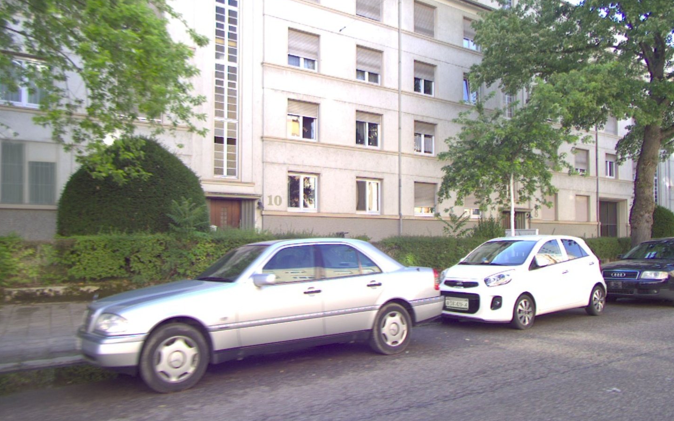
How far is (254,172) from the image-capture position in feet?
62.4

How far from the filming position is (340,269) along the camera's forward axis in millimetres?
5508

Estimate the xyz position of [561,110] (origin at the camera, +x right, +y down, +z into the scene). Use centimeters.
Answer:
(640, -275, 1353)

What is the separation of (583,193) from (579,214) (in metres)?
1.43

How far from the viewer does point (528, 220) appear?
93.5ft

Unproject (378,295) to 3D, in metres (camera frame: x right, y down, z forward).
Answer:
(0.51, 1.01, 5.67)

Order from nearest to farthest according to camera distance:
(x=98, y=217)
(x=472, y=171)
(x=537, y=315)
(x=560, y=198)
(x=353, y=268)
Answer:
(x=353, y=268) < (x=537, y=315) < (x=98, y=217) < (x=472, y=171) < (x=560, y=198)

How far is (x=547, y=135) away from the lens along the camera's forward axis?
1519 cm

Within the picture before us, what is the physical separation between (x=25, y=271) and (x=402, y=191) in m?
17.4

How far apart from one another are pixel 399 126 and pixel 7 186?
16.6 metres

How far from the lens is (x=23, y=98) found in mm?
14754

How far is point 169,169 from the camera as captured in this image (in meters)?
11.3

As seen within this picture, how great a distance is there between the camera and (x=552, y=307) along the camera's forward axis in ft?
29.0

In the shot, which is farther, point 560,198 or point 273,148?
point 560,198

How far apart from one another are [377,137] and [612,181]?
2084cm

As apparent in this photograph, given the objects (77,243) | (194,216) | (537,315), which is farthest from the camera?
(194,216)

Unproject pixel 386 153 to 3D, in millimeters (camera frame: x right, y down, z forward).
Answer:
(2374, -2687, 22680)

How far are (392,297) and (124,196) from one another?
24.2ft

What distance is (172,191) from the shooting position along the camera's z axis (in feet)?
36.4

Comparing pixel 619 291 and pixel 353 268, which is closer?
pixel 353 268

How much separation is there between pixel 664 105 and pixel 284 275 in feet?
67.1

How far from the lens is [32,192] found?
14.8m

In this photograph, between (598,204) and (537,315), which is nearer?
(537,315)
